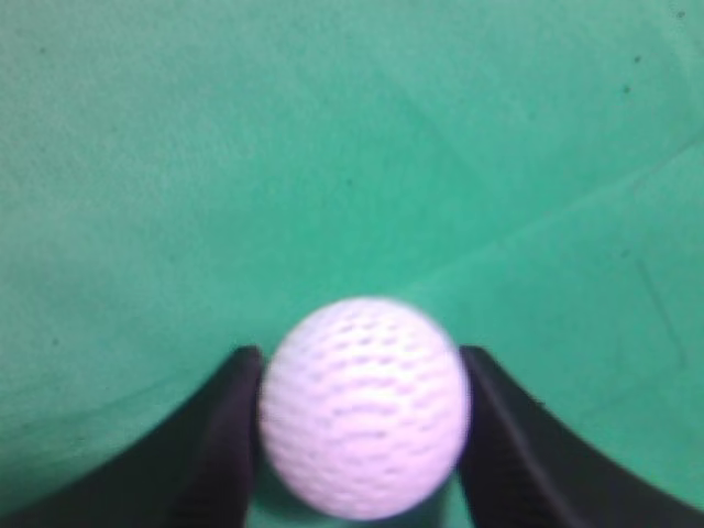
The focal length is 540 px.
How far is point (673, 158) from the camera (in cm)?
12.5
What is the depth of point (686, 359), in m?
0.133
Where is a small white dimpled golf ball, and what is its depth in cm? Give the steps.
Location: (365, 404)
Edges: (260, 409), (470, 409)
Apparent size = 470 - 260 = 210 px
Physical size ≈ 3.9 cm
Distance from the camera = focal length · physical size / apparent size = 540 · 3.9 / 210 = 10.0 cm
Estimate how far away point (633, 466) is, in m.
0.138
